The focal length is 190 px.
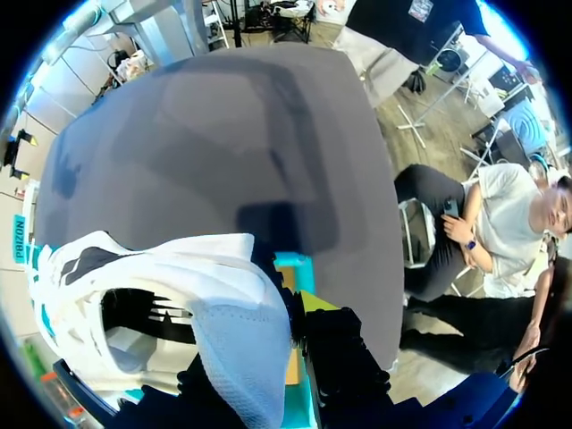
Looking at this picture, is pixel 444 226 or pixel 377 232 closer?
pixel 377 232

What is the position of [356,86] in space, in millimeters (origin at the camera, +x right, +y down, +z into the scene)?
(206, -380, 415)

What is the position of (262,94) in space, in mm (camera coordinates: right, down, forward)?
(-54, -307, 391)

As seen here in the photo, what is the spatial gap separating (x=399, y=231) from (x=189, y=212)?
439 millimetres

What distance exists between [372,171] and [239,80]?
16.10 inches

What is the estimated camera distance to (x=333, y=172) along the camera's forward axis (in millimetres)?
367

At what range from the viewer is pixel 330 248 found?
343 millimetres

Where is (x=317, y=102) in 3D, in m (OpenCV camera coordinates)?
(0.082, -0.285, 0.394)

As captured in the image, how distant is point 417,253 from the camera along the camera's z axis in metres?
1.151

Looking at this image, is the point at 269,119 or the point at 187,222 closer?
the point at 187,222

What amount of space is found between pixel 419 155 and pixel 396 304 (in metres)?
1.534

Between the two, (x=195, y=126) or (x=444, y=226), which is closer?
(x=195, y=126)

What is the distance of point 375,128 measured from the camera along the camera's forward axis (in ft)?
1.291

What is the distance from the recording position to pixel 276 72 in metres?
0.407

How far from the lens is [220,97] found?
1.264 feet

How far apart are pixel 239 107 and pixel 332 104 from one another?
224 millimetres

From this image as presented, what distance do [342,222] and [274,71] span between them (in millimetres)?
445

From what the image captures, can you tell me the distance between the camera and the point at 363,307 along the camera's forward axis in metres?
0.328

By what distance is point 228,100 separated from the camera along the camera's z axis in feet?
1.261

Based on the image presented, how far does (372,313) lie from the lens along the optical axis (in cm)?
32.7

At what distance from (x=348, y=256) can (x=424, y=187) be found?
1.846 ft
